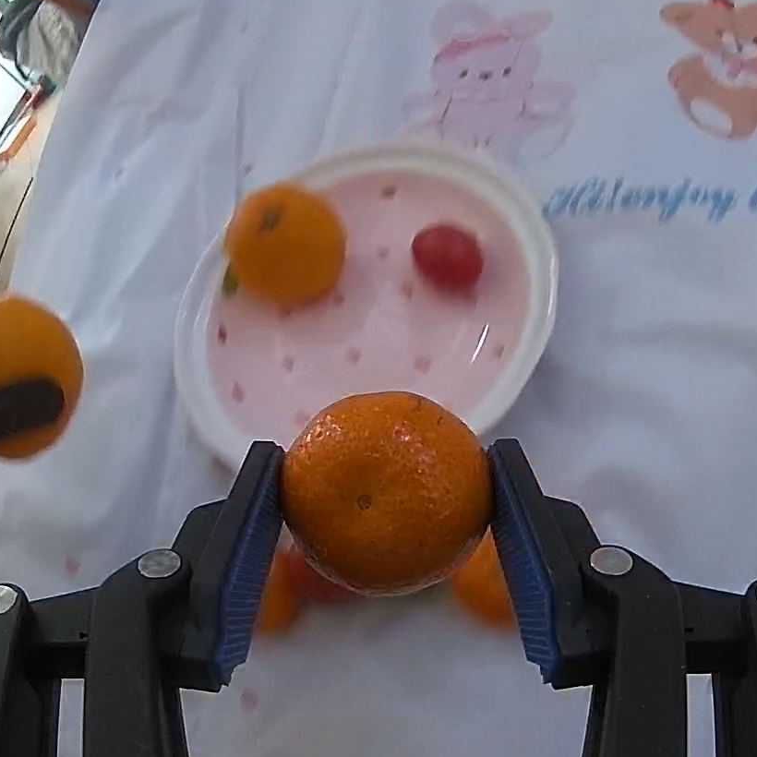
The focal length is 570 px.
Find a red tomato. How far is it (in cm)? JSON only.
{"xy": [446, 253], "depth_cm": 27.2}
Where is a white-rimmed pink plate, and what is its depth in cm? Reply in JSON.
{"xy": [257, 366], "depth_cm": 29.8}
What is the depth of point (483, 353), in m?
0.261
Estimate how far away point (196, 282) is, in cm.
31.3
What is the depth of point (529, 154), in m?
0.302
